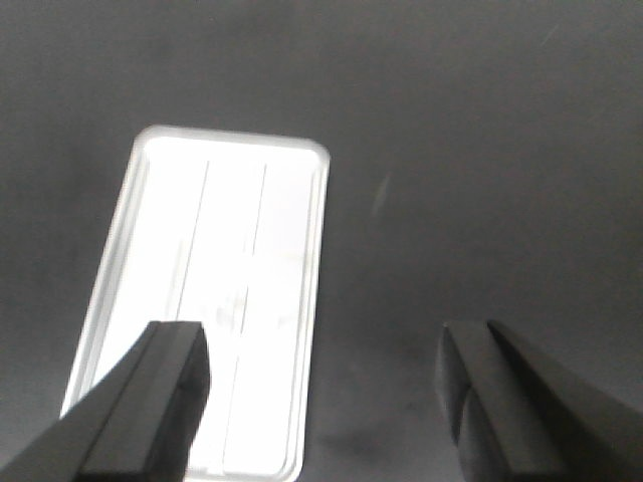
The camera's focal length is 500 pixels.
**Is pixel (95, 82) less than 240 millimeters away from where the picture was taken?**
No

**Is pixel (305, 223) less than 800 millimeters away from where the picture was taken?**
Yes

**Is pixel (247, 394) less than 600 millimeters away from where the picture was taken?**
Yes

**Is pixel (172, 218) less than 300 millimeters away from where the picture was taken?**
No

